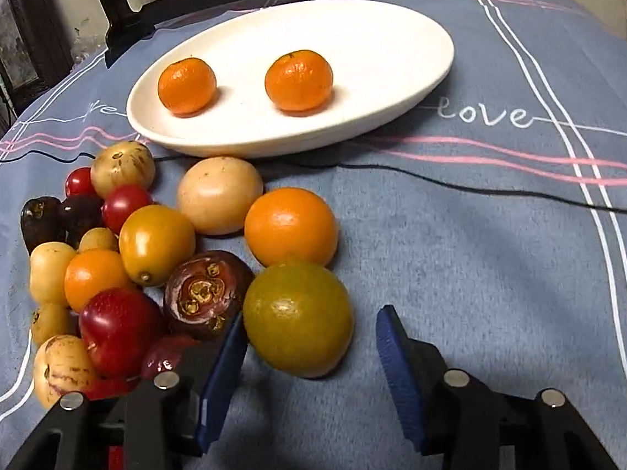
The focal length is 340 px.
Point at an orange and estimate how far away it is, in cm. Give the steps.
Position in the image: (288, 223)
Edge pixels: (244, 227), (336, 226)
Size in the image = sqrt((336 - 244)^2 + (227 - 226)^2) = 92 px
Real size ≈ 3.8 cm
Distance = focal length * real size / size in the image = 340 * 3.8 / 92 = 14.0 cm
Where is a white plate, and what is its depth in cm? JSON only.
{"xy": [386, 54], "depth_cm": 24.7}
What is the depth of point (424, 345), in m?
0.10
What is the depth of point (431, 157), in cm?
17.5
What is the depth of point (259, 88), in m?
0.25
